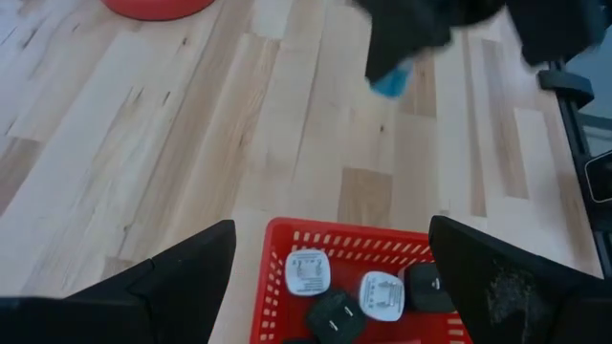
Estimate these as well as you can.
(1) distance the red slotted basket at (364, 248) and the white plug at (307, 264)
A) 1.7 inches B) 3.4 inches
Solution: A
(2) How wide is the white plug at (307, 264) from the gripper's point of view?
A) 1.2 inches B) 0.5 inches
Solution: A
